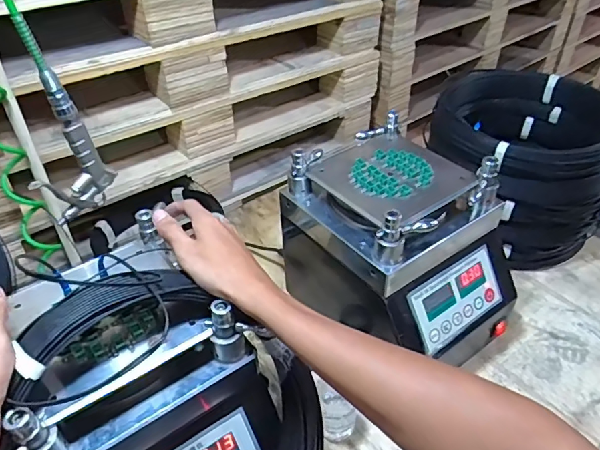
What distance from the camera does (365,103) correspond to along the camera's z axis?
128.1 cm

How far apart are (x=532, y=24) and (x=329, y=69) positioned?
87.6 centimetres

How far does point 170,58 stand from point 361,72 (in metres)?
0.524

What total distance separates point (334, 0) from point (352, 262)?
2.370ft

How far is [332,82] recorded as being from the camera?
4.095 ft

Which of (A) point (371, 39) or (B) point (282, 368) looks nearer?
(B) point (282, 368)

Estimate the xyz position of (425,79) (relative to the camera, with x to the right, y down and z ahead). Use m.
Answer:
(0.361, -0.419, 1.380)

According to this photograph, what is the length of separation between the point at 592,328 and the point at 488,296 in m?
0.247

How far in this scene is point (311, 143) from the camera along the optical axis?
4.416 ft

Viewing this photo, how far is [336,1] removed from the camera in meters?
1.071

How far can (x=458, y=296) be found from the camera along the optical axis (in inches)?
24.77

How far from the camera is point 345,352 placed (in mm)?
362

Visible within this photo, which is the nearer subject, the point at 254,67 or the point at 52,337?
the point at 52,337

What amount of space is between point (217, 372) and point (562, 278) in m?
0.682

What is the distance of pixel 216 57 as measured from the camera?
3.120ft

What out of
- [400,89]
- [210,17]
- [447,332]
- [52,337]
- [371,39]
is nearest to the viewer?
[52,337]

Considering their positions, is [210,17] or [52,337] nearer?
[52,337]

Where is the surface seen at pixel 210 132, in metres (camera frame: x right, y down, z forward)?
(-0.191, -0.197, 1.013)

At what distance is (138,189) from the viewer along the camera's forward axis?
0.968 metres

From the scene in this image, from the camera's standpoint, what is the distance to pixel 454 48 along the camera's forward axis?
4.854 ft

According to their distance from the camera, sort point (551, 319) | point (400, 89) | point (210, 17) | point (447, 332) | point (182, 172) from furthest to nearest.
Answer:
point (400, 89), point (182, 172), point (210, 17), point (551, 319), point (447, 332)

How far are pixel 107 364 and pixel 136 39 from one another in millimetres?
684

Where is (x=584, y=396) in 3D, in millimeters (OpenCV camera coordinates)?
(408, 247, 682)
